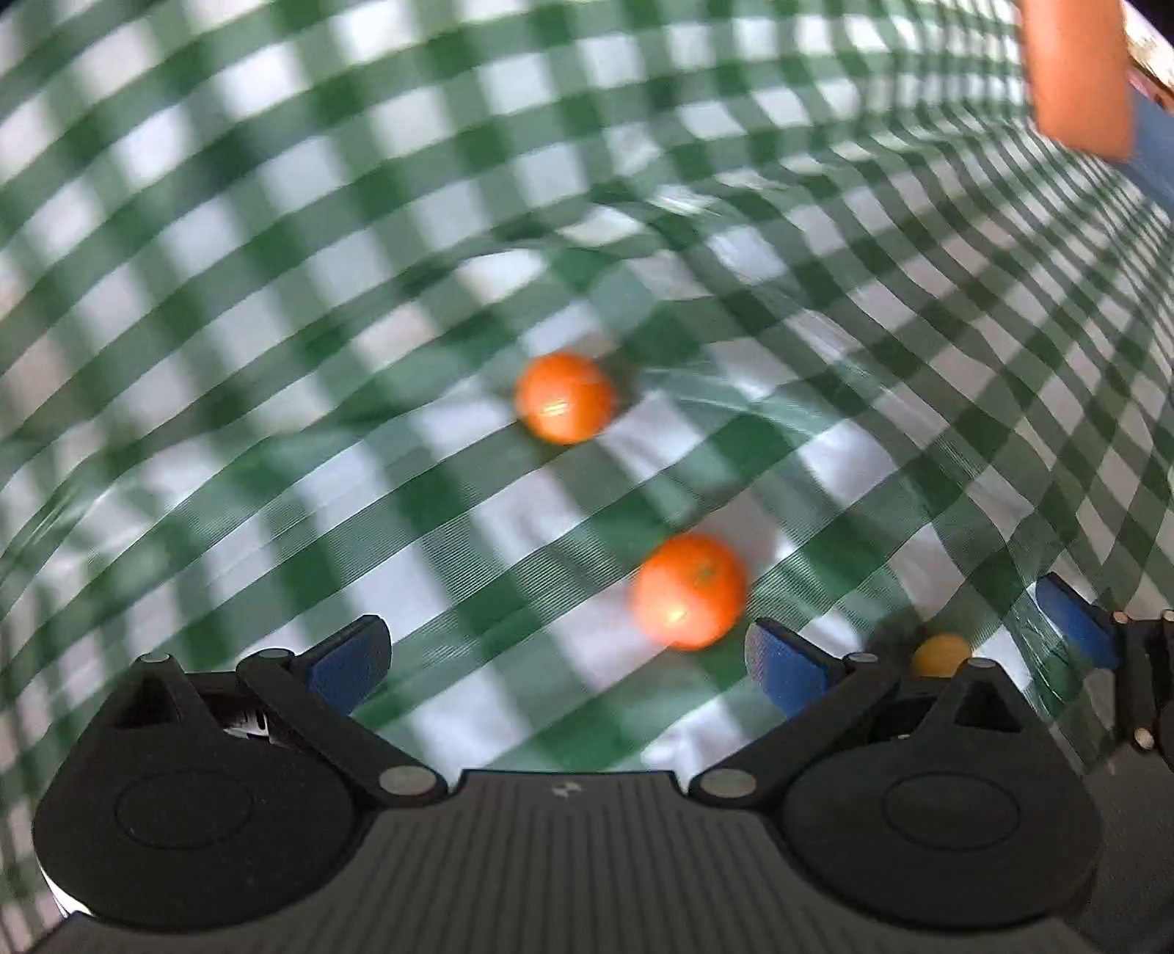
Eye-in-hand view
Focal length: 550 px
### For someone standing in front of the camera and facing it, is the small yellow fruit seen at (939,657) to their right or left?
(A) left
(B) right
(A)

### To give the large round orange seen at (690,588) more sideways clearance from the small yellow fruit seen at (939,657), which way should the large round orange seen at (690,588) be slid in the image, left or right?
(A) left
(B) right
(A)

